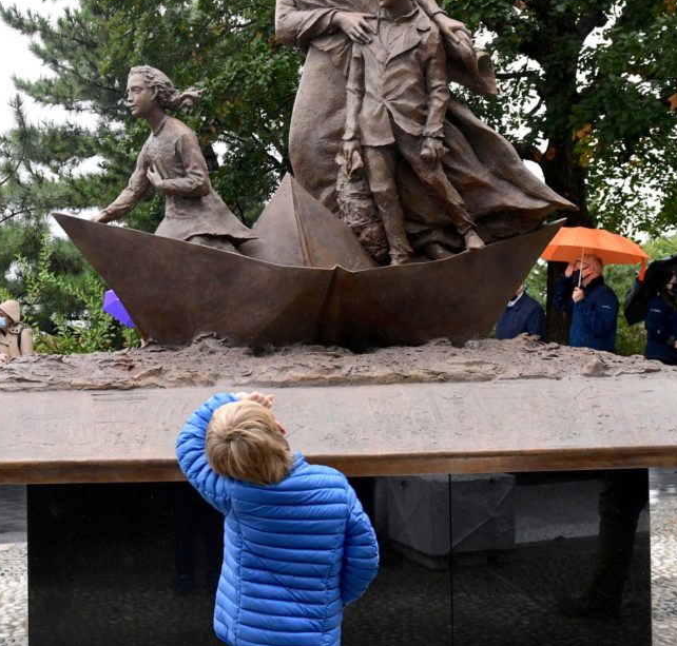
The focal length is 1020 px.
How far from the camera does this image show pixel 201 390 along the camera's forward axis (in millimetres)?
3908

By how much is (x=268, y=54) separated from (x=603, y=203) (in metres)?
5.21

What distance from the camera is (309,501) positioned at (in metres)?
2.50

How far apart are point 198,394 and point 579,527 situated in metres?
1.58

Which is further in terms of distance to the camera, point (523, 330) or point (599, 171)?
point (599, 171)

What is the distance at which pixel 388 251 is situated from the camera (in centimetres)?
512

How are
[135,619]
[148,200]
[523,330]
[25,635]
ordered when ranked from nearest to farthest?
[135,619], [25,635], [523,330], [148,200]

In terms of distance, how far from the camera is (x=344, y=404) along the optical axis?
3843mm

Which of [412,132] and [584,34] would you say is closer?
[412,132]

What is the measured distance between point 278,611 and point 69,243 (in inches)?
467

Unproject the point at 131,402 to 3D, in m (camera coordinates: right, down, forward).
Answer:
(-0.78, 0.30, 3.82)

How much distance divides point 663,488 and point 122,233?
563 centimetres

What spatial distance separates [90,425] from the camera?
3669 millimetres

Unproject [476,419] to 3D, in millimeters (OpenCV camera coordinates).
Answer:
(505, 356, 3802)

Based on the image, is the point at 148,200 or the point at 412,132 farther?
the point at 148,200

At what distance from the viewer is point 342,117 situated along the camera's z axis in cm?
520

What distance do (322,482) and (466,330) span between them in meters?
2.47

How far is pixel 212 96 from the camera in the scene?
1079cm

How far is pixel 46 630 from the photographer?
12.5 feet

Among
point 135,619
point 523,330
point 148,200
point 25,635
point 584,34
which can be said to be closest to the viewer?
point 135,619

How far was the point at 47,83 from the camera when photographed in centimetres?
1506

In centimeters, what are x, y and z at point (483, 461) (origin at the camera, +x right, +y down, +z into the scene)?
(51, 48, 363)

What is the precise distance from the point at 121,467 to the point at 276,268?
122 centimetres
